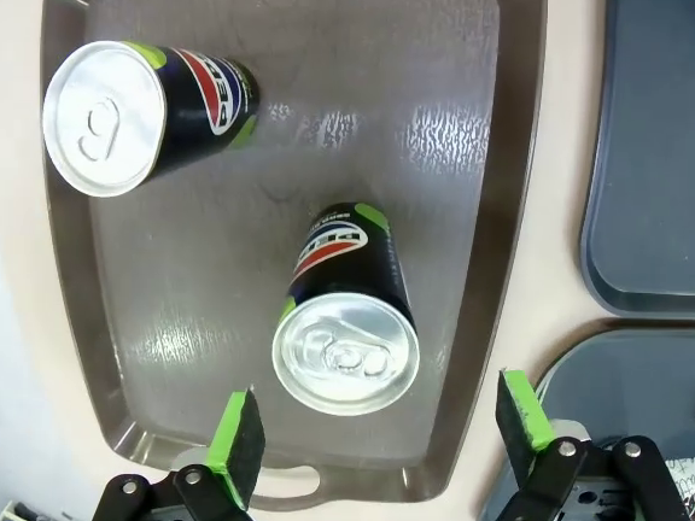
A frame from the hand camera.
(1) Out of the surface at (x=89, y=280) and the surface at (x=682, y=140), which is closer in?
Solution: surface at (x=682, y=140)
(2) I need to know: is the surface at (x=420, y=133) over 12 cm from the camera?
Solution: Yes.
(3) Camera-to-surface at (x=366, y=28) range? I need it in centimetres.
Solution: 21.2
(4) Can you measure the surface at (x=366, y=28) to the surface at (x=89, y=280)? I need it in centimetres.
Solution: 24.5
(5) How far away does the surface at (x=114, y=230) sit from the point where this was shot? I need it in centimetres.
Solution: 26.3
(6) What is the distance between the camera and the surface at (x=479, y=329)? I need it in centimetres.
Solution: 26.5
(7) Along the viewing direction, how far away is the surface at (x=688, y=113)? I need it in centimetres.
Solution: 21.2
